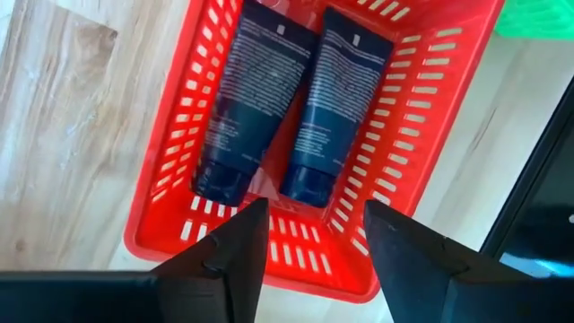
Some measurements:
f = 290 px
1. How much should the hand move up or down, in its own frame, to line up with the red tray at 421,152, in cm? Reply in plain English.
Around 1.4 centimeters up, I think.
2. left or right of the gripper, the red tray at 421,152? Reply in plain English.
Right, judging by the image.
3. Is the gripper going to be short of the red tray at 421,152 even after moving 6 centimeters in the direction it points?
no
